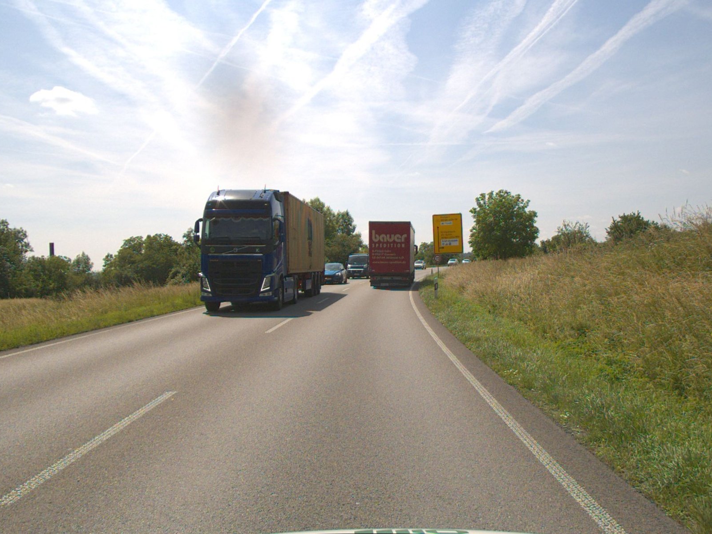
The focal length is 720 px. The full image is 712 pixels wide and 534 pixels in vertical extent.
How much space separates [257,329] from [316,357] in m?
5.44

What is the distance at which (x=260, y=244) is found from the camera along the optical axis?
939 inches

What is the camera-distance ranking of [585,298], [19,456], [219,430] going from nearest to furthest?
[19,456] → [219,430] → [585,298]

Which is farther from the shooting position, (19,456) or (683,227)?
(683,227)

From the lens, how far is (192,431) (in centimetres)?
665

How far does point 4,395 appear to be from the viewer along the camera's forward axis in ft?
28.2

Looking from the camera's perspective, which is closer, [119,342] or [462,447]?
[462,447]

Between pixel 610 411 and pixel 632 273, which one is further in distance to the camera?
pixel 632 273

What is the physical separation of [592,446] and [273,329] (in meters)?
11.7

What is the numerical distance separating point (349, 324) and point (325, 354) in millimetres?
6079

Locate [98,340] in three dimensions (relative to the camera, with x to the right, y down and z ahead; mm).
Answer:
(-5302, 1436, 14914)

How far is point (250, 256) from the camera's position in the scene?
23810mm

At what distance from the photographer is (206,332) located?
16.4m

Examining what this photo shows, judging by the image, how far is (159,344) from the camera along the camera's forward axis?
14.0 meters

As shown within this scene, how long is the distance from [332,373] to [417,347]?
11.3 ft

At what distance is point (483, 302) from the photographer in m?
25.6

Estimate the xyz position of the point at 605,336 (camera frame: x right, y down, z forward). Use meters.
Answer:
(4.38, 1.16, 12.49)

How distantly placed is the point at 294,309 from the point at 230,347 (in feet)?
36.0

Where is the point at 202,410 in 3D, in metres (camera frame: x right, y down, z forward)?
(-1.60, 1.43, 7.54)

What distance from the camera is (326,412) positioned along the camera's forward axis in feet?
24.6

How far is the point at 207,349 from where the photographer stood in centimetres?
1309

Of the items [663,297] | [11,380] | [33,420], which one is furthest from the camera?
[663,297]

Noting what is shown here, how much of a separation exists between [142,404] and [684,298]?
275 inches
